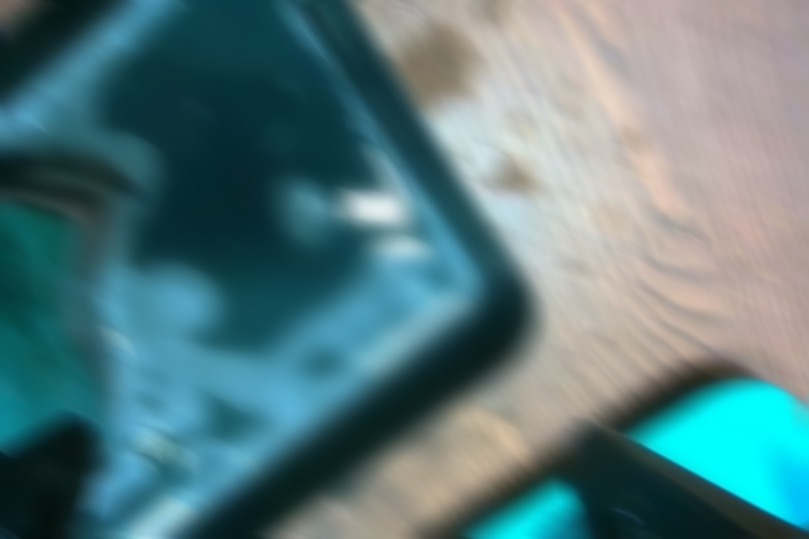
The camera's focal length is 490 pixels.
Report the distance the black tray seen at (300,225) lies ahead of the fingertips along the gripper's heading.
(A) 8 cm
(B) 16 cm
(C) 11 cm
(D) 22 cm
C
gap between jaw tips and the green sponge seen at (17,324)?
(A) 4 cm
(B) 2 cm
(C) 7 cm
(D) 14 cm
D
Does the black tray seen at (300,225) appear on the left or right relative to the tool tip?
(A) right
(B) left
B
